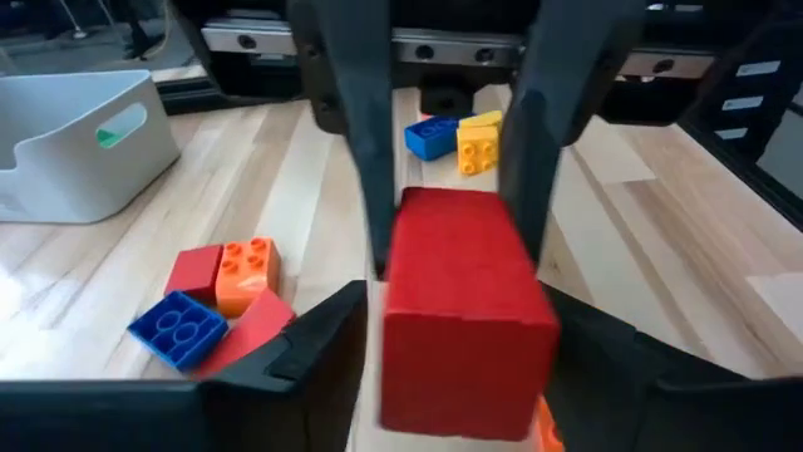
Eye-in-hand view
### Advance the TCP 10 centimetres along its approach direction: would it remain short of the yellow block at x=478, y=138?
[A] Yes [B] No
A

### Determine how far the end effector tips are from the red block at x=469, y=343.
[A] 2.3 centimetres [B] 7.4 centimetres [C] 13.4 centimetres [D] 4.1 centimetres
D

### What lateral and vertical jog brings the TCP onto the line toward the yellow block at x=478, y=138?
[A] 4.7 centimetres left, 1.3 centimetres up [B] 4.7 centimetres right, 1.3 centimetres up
B

